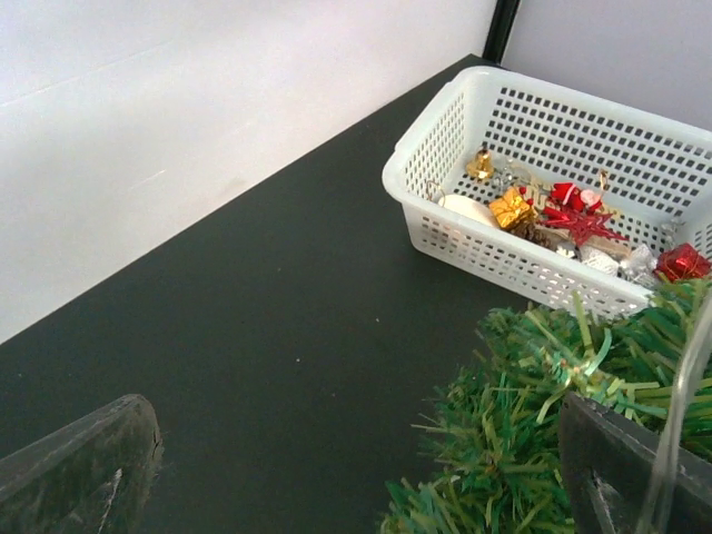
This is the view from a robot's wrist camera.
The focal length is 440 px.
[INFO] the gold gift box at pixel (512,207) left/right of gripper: right
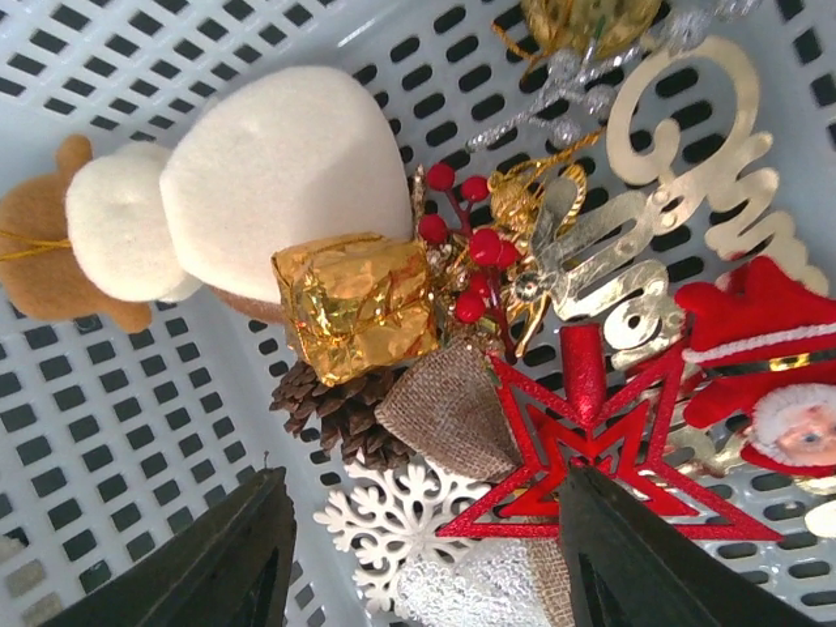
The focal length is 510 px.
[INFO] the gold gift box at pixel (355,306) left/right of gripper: left
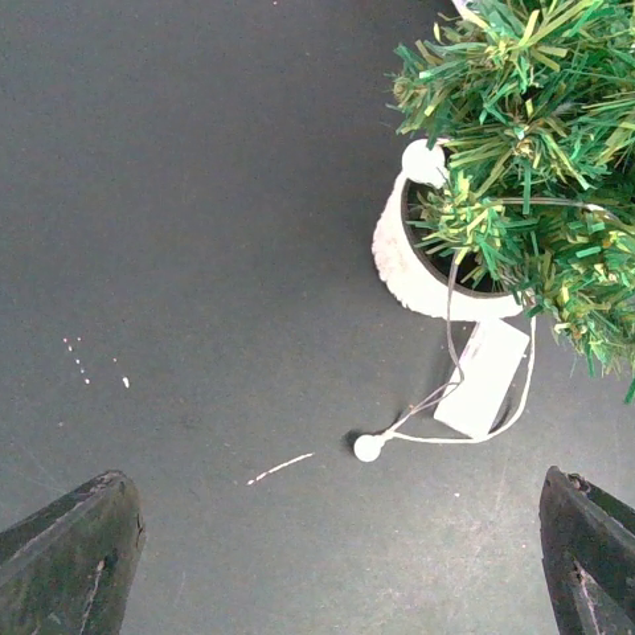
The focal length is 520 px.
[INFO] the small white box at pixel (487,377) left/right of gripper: right
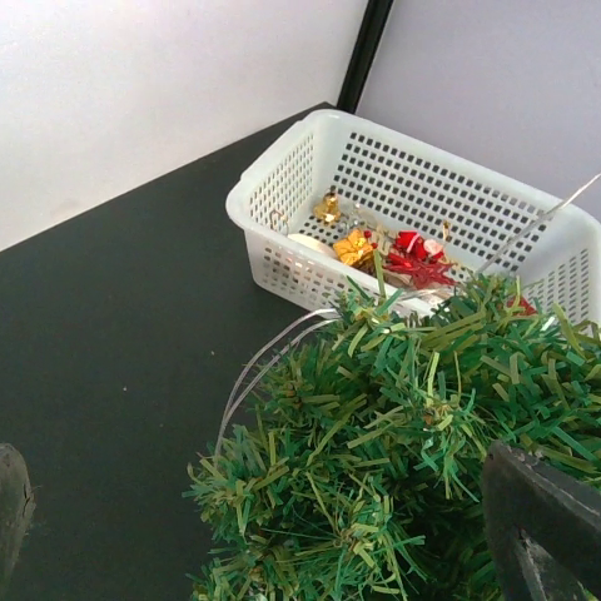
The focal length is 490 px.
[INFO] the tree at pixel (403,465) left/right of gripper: right
